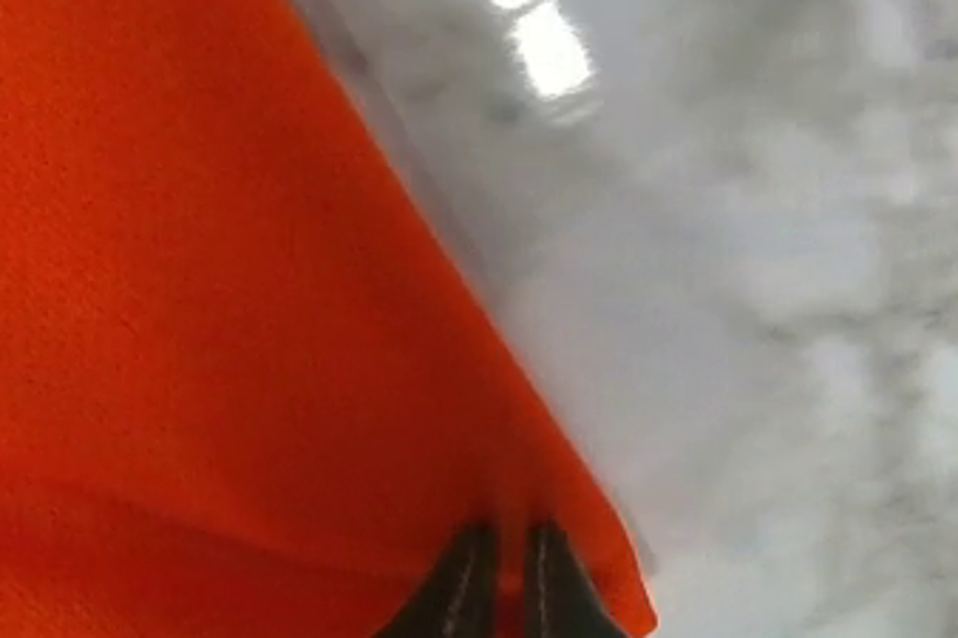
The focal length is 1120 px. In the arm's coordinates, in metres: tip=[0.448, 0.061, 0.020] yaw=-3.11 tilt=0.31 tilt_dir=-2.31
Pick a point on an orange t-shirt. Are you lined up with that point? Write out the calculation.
Orange t-shirt: at (77, 392)
Where the gripper would land: (505, 533)
Error right in the image ≈ -0.047 m
Error up in the image ≈ 0.032 m
Image right, in the arm's axes = (cos(yaw), sin(yaw)) = (cos(-3.11), sin(-3.11)) = (-1.000, -0.032)
Image up, in the arm's axes = (-sin(yaw), cos(yaw)) = (0.032, -1.000)
Move = error right · image right + error up · image up = -0.047 · (-1.000, -0.032) + 0.032 · (0.032, -1.000) = (0.048, -0.030) m
New position = tip + move = (0.448, 0.061) + (0.048, -0.030) = (0.496, 0.031) m
Length of the move = √(0.048² + (-0.030)²) = 0.057 m
Lined up (within 0.02 m)? 0.057 ≥ 0.02, so no
